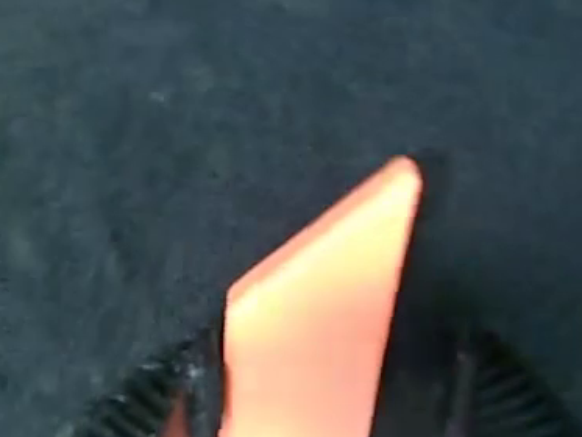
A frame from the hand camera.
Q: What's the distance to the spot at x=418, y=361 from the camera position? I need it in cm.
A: 11.9 cm
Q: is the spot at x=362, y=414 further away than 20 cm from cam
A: no
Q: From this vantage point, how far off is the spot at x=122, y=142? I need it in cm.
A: 10.5 cm
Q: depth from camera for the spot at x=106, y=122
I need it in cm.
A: 10.4 cm
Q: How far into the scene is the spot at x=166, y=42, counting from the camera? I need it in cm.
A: 10.0 cm
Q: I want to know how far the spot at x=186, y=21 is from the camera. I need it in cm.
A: 9.8 cm
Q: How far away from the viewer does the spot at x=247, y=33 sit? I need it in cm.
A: 9.9 cm
